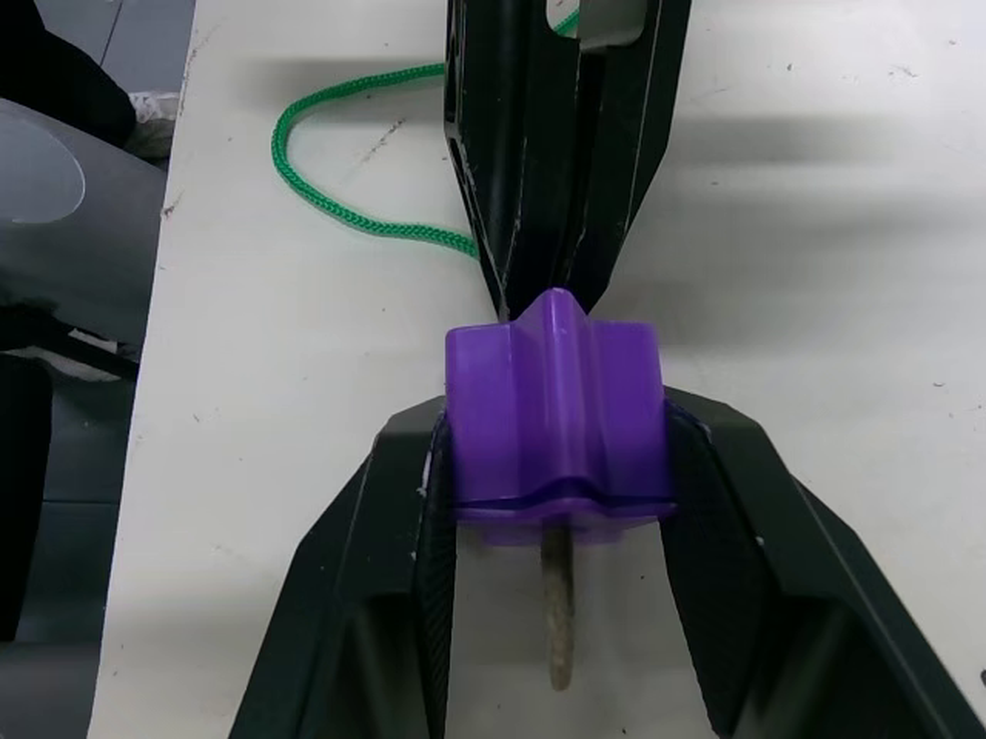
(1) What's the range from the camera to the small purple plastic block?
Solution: 0.077 m
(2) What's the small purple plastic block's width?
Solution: 0.030 m
